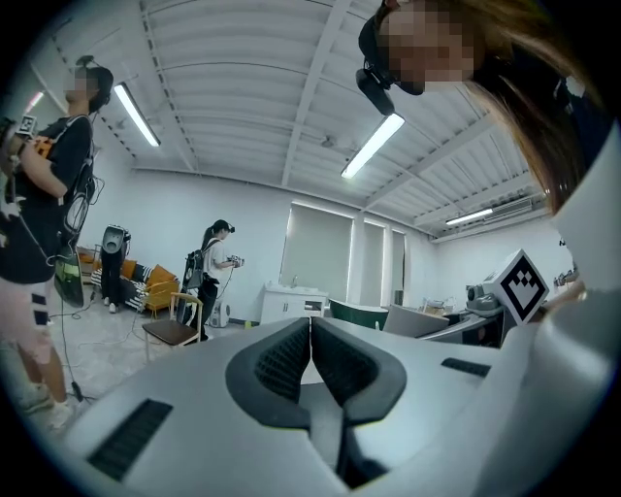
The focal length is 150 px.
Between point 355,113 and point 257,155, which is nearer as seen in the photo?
point 355,113

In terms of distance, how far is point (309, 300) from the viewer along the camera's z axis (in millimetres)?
2536

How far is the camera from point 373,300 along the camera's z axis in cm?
379.1

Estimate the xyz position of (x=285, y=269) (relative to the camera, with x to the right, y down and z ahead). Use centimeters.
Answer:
(-56.4, 49.2, 317.8)

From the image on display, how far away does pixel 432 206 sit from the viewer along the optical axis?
10.765 ft

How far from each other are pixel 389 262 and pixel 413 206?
5.707 ft

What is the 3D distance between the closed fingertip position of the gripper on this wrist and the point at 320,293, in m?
2.733

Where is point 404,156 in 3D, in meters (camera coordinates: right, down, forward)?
(1.626, -1.587, 2.076)

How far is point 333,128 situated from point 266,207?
6.906 ft

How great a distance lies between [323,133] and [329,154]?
0.594 meters

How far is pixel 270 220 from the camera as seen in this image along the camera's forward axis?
125.26 inches

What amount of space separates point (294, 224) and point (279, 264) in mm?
981

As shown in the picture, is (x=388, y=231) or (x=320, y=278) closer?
(x=320, y=278)

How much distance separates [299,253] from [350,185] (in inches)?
78.34

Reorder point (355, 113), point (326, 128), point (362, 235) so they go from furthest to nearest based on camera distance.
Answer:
point (362, 235)
point (326, 128)
point (355, 113)

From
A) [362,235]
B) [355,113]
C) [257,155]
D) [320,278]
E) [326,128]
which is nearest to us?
[355,113]

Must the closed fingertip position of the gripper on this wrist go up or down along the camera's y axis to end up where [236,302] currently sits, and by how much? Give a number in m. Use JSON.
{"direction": "down", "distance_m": 1.081}

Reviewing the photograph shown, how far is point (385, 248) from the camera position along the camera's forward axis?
410.2 cm

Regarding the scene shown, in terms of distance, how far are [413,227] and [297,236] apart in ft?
12.647

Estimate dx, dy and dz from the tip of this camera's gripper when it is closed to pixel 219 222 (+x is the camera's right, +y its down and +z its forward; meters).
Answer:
(-1.230, -0.379, 1.649)

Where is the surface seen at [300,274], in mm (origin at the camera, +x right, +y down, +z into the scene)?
(-249, 615, 3269)

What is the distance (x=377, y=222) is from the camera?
4.074 m

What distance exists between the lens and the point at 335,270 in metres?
3.548

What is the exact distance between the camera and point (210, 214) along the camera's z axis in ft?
9.160

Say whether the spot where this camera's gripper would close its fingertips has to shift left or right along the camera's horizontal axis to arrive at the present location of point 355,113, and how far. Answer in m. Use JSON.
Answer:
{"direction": "right", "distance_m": 0.590}

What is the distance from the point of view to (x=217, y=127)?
181.5cm

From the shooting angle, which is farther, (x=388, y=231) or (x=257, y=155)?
(x=388, y=231)
